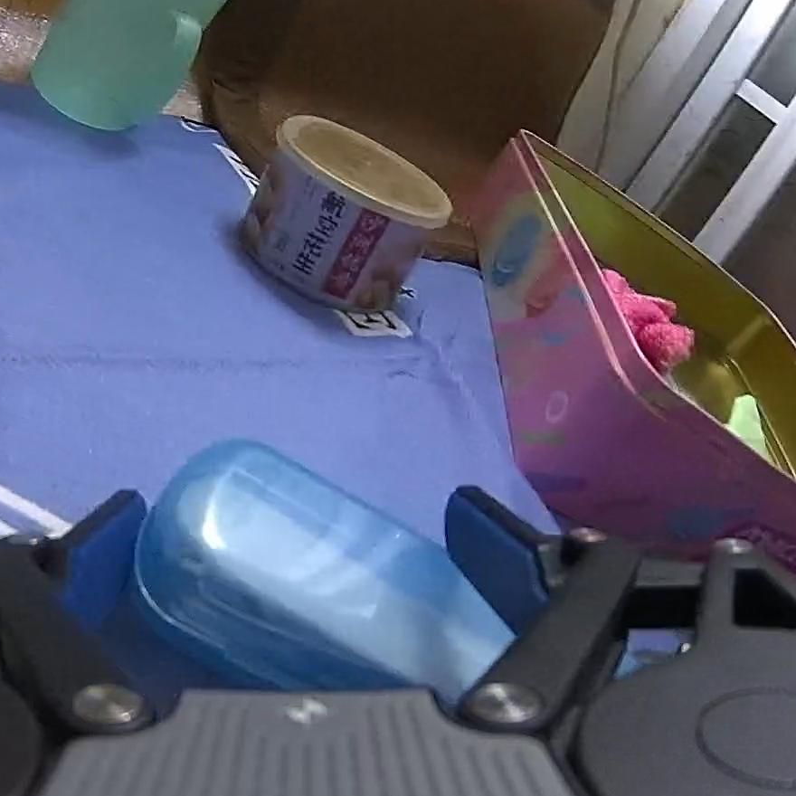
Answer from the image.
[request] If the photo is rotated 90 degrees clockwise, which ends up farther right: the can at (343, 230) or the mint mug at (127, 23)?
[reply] The mint mug.
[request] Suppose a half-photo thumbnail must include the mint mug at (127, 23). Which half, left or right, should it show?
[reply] Left.
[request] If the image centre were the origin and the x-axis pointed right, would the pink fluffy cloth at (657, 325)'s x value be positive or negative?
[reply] Positive.
